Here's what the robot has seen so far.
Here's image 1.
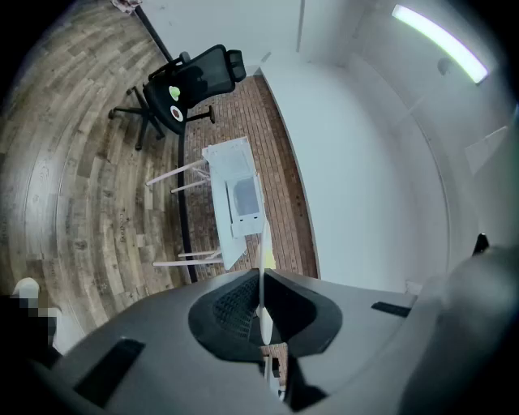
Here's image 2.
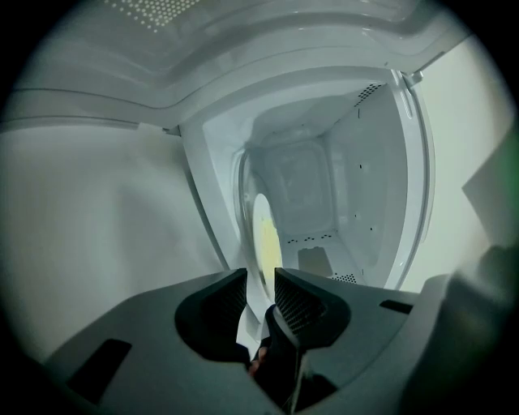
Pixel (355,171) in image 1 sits 109.3 centimetres from the camera.
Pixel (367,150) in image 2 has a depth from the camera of 14.3 centimetres.
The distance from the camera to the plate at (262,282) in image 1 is 9.4 centimetres.
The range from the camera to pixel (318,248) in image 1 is 106.8 centimetres.
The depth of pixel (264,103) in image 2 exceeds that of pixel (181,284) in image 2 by 3.1 centimetres.
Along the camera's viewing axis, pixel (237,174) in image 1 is 86.2 centimetres out.
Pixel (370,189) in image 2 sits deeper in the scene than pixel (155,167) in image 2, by 8.4 centimetres.
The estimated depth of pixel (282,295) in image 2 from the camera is 8.6 centimetres.
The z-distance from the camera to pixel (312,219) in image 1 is 109.8 centimetres.
